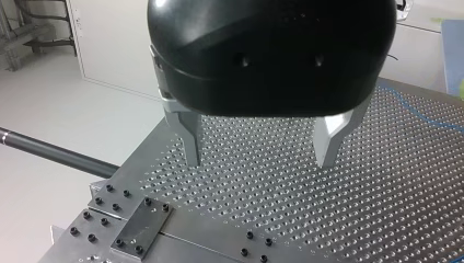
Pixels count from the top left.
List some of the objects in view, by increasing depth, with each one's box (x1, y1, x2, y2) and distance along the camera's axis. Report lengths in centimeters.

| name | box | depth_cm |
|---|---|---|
| metal rectangular plate | [112, 198, 172, 259] | 49.8 |
| black cylindrical pole | [0, 127, 119, 179] | 63.6 |
| blue cable | [380, 87, 464, 134] | 82.6 |

